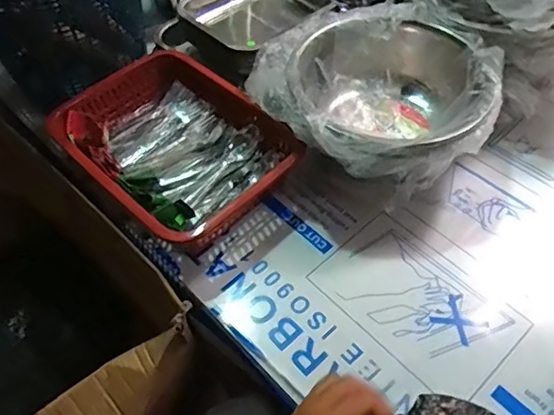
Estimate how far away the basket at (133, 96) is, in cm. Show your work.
Opposite edges: (105, 77), (242, 214)
Real span ≈ 29.1 cm
Span in the image = √((242 - 105)² + (214 - 77)²) = 194 px
Focal length ≈ 530 px
Distance from the camera = focal length × real span / span in the image = 530 × 29.1 / 194 = 79.5 cm
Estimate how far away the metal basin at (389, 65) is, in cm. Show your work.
Opposite edges: (289, 89), (500, 89)
Real span ≈ 30.5 cm
Span in the image = 500 - 289 = 211 px
Distance from the camera = focal length × real span / span in the image = 530 × 30.5 / 211 = 76.6 cm
